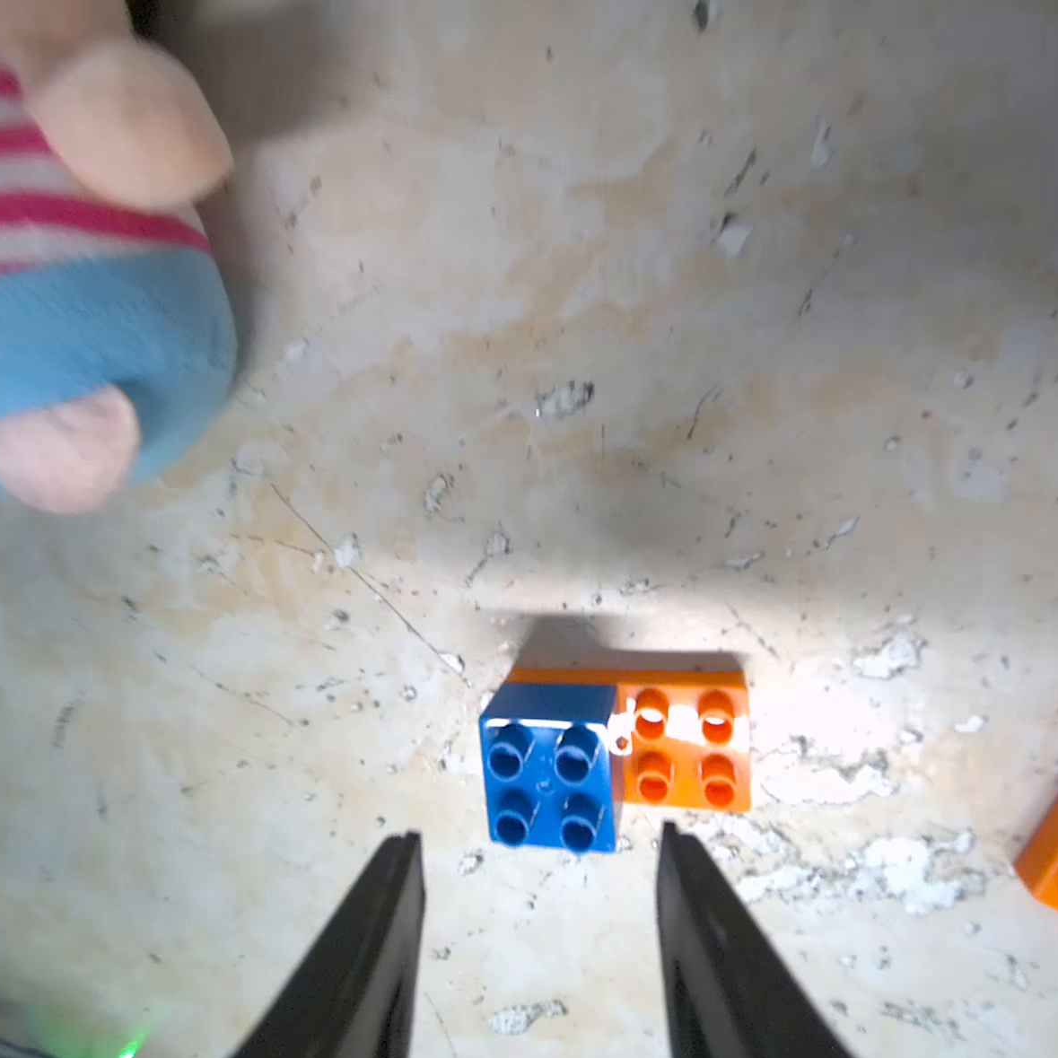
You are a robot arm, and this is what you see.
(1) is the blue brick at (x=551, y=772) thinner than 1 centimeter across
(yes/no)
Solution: no
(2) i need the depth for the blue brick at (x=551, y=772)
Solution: 0.139 meters
